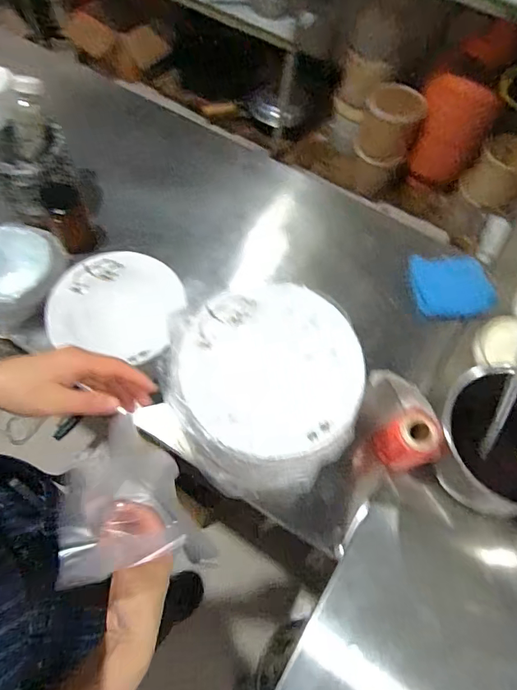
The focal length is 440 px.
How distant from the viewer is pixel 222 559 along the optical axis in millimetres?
1273

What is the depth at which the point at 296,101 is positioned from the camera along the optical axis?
205.4 centimetres

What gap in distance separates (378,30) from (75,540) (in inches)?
77.29

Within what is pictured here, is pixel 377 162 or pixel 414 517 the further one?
pixel 377 162

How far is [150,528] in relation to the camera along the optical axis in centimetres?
42.8

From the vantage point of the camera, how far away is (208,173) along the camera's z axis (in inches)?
36.06

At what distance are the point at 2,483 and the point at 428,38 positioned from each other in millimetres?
1911

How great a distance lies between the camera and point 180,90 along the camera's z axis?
2.28 metres

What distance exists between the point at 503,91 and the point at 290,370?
1.65m

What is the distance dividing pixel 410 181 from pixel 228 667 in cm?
188.6

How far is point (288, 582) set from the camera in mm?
1220

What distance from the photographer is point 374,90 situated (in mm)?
1862

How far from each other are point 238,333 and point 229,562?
1016mm

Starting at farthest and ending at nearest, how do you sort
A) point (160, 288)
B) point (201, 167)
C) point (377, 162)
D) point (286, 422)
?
point (377, 162) → point (201, 167) → point (160, 288) → point (286, 422)

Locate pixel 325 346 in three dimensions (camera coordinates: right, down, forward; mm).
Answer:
(73, 3, 493)

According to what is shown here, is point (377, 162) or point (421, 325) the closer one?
point (421, 325)

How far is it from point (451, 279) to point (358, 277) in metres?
0.16

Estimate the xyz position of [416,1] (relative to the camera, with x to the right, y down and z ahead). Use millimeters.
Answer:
(527, -1152, 1567)

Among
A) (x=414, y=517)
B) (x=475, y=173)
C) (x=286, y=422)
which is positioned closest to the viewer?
(x=286, y=422)

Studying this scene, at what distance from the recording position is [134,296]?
2.154ft

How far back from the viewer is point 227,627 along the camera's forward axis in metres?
1.15

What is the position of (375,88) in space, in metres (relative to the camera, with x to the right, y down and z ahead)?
(0.468, -1.031, 1.859)
